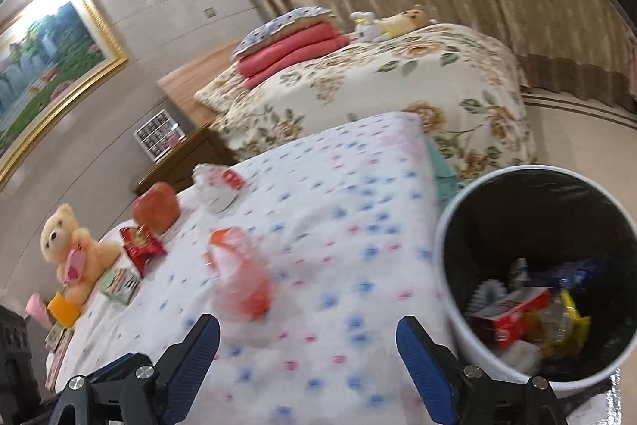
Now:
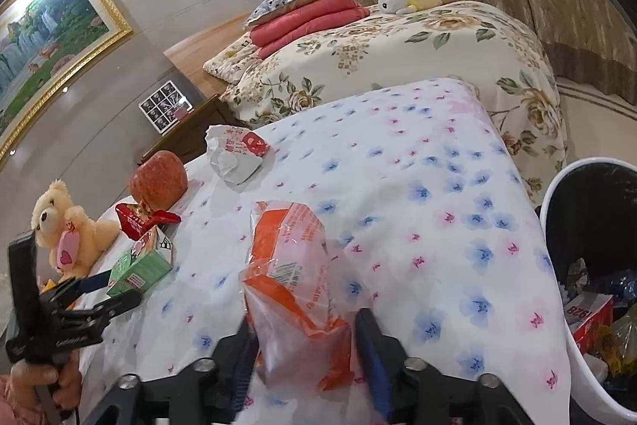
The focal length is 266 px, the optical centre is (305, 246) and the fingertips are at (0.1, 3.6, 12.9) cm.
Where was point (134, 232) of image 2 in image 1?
[133, 252]
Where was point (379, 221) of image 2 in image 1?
[309, 235]
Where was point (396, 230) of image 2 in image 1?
[318, 240]
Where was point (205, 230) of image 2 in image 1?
[193, 248]
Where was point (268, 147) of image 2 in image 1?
[243, 181]
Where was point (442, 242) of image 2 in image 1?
[346, 246]
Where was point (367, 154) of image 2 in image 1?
[311, 186]
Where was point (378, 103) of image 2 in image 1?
[330, 141]
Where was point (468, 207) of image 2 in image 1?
[370, 220]
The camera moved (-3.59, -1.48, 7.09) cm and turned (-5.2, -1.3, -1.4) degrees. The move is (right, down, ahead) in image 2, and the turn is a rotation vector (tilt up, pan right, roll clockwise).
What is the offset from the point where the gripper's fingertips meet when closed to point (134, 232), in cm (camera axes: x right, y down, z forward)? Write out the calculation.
Match in image 1: (133, 252)
Lens distortion: too large to triangulate
Depth by eye: about 27.0 cm
Right of the camera: about -20.5 cm
Down from the camera: about -1.6 cm
Offset = (right, down, depth) - fingertips = (-20.5, -1.6, 27.0) - (0.1, 3.6, 12.9) = (-20.6, -5.2, 14.1) cm
Between the fingers? no
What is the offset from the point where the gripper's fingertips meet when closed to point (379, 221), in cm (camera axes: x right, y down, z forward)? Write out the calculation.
Match in image 1: (309, 235)
Lens distortion: small
With the camera's turn undone = (309, 235) rotated by (5.2, 1.3, 1.4) degrees = (316, 211)
Shift in x = 316 - 379 = -63 px
Pixels from centre = 316 - 305 = 11 px
Depth = (focal length * move right - pixels from centre * move ahead) / shift = (266 * (-3.59) - 11 * 7.09) / (-63) = (-954.94 - 77.99) / (-63) = -1032.93 / (-63) = 16.4 cm
Right of the camera: about 4.7 cm
Down from the camera: about -1.6 cm
Offset = (right, down, depth) - fingertips = (4.7, -1.6, 16.4) - (0.1, 3.6, 12.9) = (4.6, -5.2, 3.5) cm
Between the fingers? no
